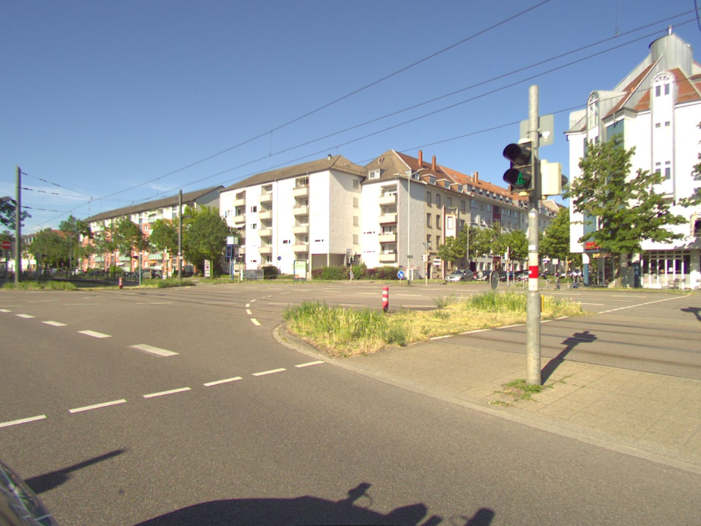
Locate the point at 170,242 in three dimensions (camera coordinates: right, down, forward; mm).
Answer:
(-26646, -2957, 64865)

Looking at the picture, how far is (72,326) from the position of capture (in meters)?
11.4

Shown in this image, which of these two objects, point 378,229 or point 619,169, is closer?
point 619,169

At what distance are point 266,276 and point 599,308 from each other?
53864 millimetres

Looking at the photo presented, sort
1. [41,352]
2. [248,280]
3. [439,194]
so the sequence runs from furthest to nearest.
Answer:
[439,194]
[248,280]
[41,352]

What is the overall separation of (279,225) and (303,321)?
58.8 m

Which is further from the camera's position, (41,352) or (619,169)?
(619,169)

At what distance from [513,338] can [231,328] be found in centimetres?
630

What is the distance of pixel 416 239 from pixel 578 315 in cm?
5164

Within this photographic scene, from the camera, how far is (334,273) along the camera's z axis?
5641cm

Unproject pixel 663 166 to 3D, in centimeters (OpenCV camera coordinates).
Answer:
(2401, -721, 3332)

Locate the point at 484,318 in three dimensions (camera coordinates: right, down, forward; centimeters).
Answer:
(374, 150, 1214)

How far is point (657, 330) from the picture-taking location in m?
9.70

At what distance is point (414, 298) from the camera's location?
73.1 ft

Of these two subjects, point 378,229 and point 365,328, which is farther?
point 378,229

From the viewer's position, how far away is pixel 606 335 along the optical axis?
29.5 ft

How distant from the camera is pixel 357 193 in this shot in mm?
64364

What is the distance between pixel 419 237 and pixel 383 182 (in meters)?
9.69

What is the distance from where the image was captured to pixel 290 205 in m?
65.1

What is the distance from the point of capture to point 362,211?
64.8 metres

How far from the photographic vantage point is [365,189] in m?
64.6

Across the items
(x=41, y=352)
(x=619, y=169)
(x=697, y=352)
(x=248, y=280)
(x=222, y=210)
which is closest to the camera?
(x=697, y=352)

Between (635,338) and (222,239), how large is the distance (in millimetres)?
51415
